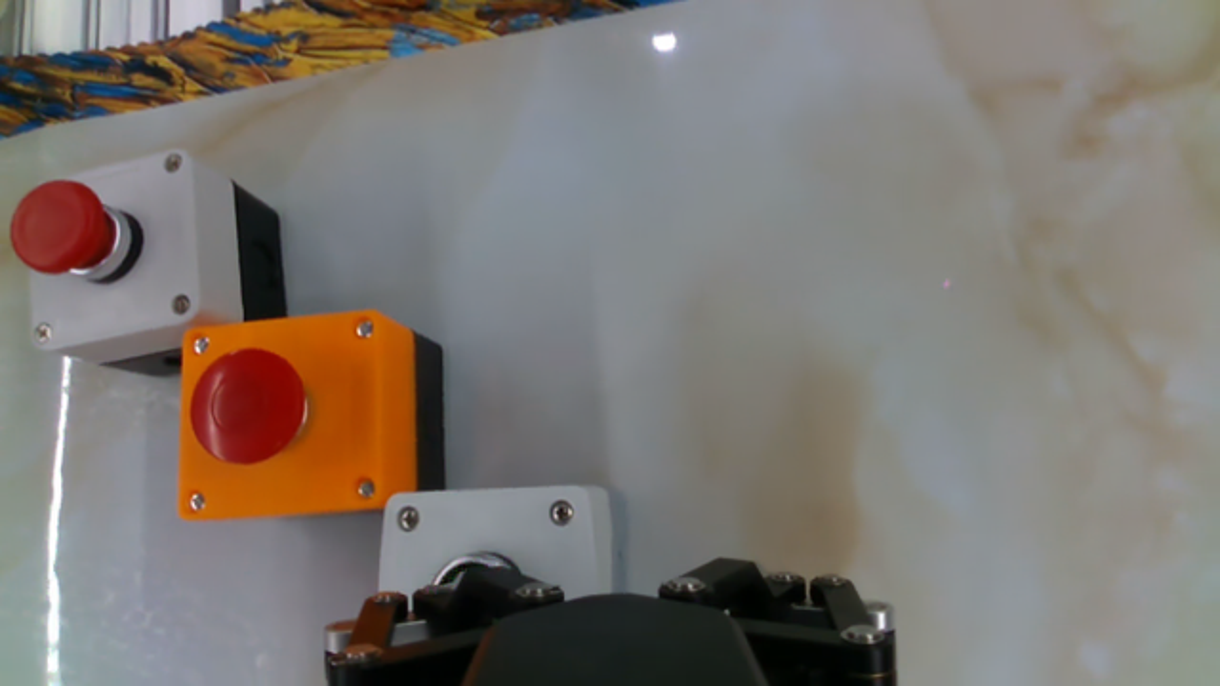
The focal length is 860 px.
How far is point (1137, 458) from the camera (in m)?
0.323
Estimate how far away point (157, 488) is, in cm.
39.1
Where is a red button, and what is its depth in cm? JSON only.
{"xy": [248, 401], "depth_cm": 29.5}
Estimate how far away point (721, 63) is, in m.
0.381
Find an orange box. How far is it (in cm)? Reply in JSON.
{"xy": [311, 437], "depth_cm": 30.9}
